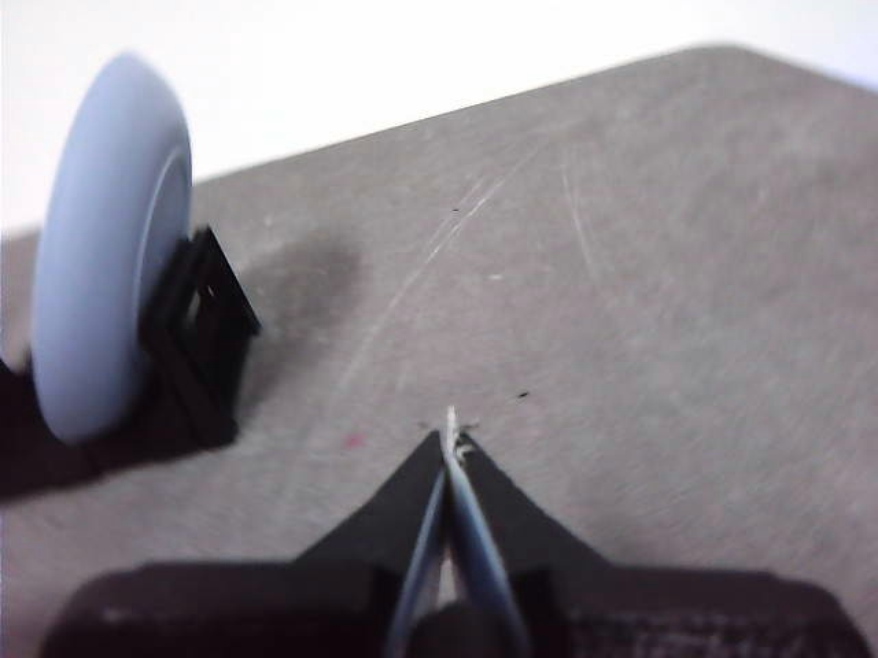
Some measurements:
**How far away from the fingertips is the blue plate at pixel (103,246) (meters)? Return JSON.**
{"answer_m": 0.188}

